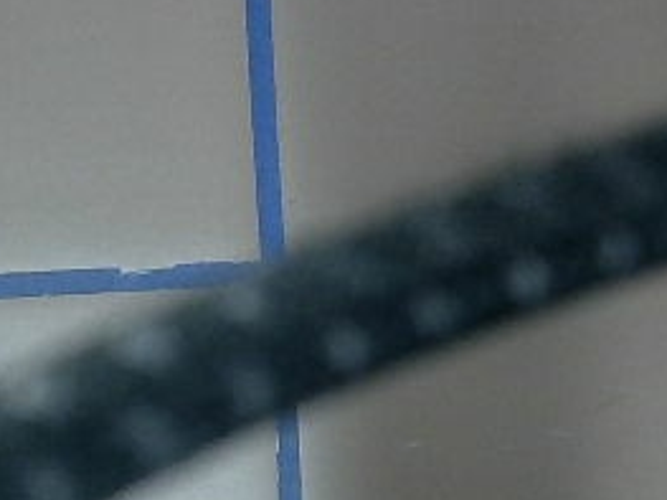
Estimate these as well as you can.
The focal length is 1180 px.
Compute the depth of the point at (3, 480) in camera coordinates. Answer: 10.2 centimetres.
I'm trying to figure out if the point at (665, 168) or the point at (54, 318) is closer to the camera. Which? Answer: The point at (665, 168).
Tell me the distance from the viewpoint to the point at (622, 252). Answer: 13.0 centimetres.
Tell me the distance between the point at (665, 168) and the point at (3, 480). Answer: 7.9 centimetres.
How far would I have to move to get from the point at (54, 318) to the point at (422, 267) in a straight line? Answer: 37.6 centimetres.
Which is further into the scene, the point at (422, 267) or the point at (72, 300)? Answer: The point at (72, 300).
